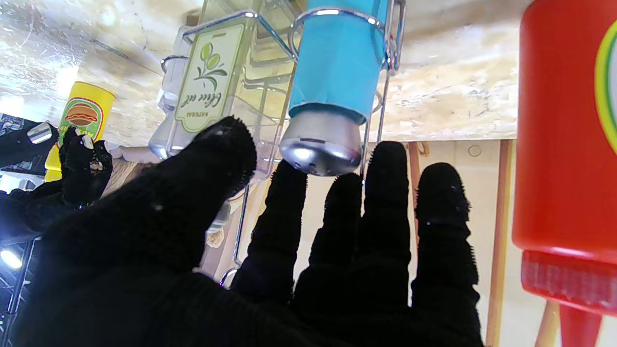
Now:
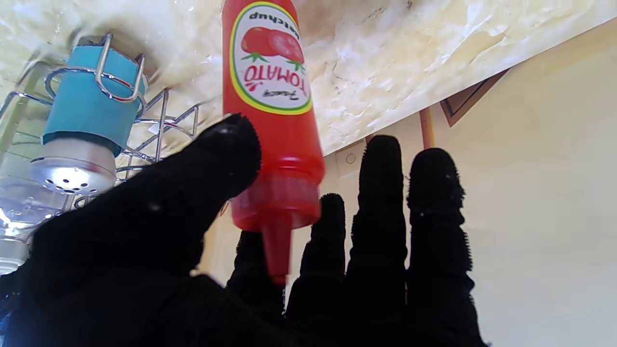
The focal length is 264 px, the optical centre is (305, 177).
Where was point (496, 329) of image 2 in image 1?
out of view
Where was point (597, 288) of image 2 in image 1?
out of view
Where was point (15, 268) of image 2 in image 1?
[222, 226]
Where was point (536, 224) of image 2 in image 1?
out of view
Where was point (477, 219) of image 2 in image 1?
hidden
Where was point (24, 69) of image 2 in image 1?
out of view
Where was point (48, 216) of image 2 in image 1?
hidden
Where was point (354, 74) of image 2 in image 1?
hidden
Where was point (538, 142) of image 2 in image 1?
out of view
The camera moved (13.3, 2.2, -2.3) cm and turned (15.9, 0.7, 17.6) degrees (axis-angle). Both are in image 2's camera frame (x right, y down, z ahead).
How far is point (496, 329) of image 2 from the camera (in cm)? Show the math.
Same point in image 1: out of view, so can't triangulate
Estimated depth ≈ 20.4 cm
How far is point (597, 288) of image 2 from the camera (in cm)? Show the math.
Same point in image 1: out of view, so can't triangulate
Estimated depth ≈ 17.5 cm
